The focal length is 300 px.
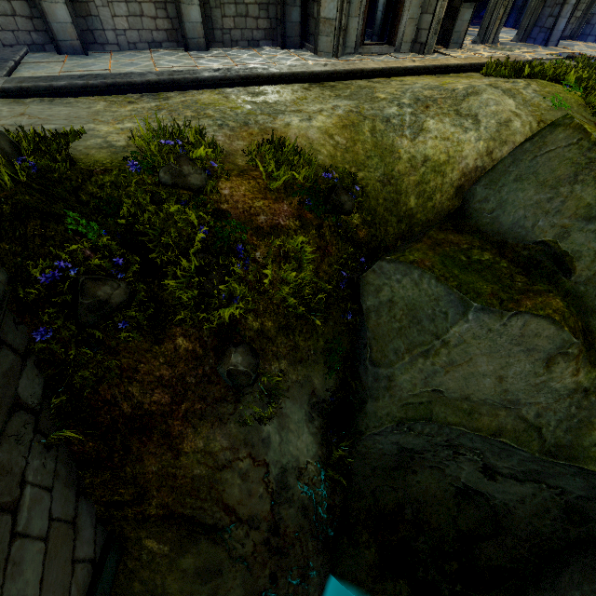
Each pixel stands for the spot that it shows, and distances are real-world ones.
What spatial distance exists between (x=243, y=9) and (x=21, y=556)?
44.3ft

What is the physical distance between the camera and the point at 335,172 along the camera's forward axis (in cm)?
600

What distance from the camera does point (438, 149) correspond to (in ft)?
21.4

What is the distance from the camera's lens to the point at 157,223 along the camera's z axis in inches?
168

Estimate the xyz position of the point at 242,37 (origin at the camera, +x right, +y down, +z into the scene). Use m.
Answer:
(-1.87, -8.80, 10.07)

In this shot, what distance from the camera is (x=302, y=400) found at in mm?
5398

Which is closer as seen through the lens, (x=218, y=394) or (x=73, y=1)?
(x=218, y=394)

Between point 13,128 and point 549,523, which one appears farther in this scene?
point 549,523

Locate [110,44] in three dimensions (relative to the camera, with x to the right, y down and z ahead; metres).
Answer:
(-5.68, -7.68, 9.02)

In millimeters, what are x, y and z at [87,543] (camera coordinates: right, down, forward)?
(-2390, 2781, 3377)

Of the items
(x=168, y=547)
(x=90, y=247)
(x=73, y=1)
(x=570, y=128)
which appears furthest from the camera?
(x=73, y=1)

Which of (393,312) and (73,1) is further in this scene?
(73,1)

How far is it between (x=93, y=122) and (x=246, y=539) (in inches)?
319

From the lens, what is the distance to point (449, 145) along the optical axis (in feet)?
21.3

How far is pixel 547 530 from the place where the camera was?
5.80 metres

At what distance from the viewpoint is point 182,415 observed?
14.5 feet

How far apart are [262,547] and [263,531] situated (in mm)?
368

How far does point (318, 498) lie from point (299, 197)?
5996 mm

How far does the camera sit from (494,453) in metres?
5.57

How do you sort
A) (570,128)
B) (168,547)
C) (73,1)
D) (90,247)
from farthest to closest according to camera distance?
(73,1) > (570,128) > (168,547) > (90,247)

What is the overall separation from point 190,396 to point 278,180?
373cm

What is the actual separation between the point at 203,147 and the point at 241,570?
735cm

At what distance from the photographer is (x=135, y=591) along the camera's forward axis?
4.60 m
